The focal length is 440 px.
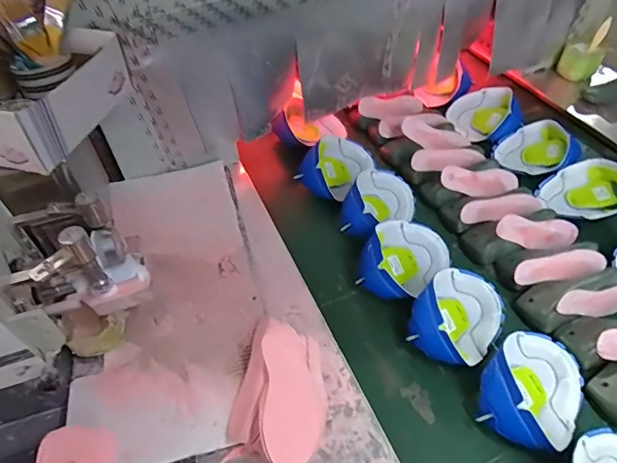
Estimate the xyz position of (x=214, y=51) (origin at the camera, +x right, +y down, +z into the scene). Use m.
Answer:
(-0.162, -0.308, 0.755)

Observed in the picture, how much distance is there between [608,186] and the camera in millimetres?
850

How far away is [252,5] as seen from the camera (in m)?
0.736

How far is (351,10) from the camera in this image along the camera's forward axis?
0.822 metres

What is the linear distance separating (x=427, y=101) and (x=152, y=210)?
71.9cm

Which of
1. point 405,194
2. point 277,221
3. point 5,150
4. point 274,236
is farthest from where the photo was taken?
point 277,221

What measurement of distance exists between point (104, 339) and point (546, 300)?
0.675m

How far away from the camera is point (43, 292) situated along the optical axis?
598 mm

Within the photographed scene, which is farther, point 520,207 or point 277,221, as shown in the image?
point 277,221

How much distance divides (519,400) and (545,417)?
0.088 m

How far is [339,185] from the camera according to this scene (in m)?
0.912

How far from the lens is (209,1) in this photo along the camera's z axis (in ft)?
2.288

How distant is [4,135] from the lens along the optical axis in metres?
0.509

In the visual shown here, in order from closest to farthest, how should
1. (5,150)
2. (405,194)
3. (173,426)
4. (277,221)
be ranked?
(5,150)
(173,426)
(405,194)
(277,221)

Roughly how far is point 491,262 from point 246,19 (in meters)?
0.598

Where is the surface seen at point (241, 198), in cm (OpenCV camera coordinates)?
(-13.1, -6.3, 85.7)

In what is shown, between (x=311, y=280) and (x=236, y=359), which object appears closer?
(x=236, y=359)

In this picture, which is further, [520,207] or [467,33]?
[467,33]

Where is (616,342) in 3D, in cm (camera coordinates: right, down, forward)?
(43.9, 15.9, 62.9)

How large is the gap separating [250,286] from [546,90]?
3.249 ft

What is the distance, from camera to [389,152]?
0.975 meters

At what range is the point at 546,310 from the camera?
0.685 m

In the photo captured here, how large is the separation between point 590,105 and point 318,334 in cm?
91.0
